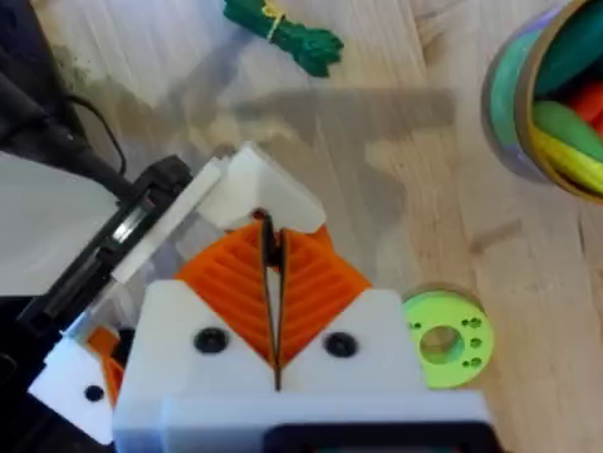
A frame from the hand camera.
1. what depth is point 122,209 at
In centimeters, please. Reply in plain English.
Seen from the camera, point 122,209 lies at a depth of 20cm.
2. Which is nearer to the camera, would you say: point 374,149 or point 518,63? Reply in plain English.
Between point 374,149 and point 518,63, the lens is nearest to point 518,63.
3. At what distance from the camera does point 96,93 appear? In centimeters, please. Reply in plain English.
The picture puts point 96,93 at a depth of 38cm.
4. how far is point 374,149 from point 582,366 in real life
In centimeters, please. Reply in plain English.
Point 374,149 lies at a distance from point 582,366 of about 28cm.
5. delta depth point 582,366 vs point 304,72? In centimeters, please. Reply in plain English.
Relative to the camera, point 582,366 is deeper than point 304,72 by 7cm.
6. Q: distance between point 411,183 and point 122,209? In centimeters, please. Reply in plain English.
Point 122,209 lies at a distance from point 411,183 of about 26cm.
